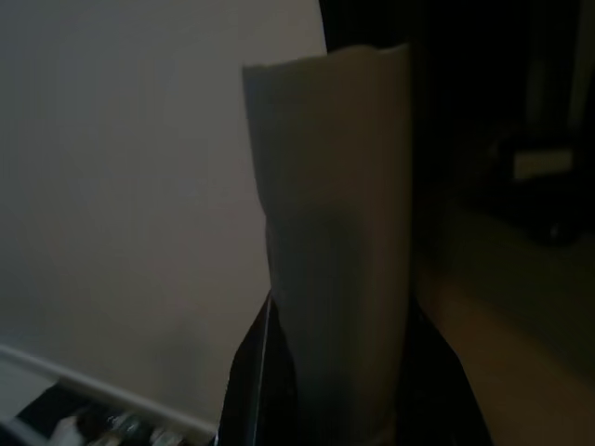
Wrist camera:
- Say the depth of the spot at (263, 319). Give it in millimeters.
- 70 mm
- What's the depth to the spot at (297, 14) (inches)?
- 10.3 in
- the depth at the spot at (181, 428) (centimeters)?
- 63.9 cm
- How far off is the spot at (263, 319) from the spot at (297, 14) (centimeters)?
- 25.1 cm
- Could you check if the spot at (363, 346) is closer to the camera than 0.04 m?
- no
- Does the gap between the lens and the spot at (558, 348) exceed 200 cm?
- no
